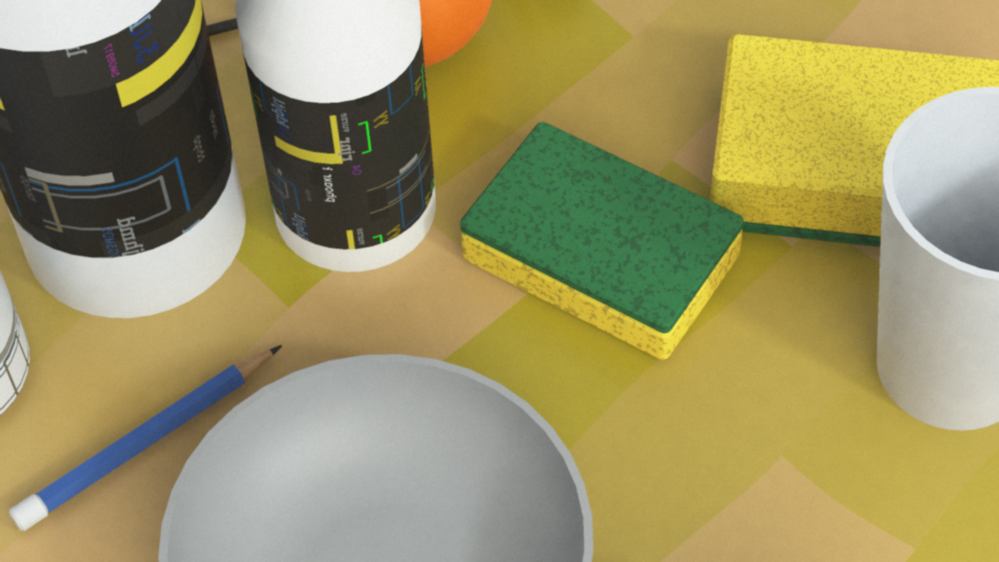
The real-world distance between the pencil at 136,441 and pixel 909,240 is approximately 11.3 inches.
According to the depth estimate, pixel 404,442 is 29.0 inches from the camera.
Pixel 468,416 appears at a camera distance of 28.7 inches.
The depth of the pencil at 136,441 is 29.2 inches.
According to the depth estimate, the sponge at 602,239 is 30.3 inches from the camera.
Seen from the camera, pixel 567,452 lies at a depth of 27.6 inches.
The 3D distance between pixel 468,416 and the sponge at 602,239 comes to 3.6 inches.
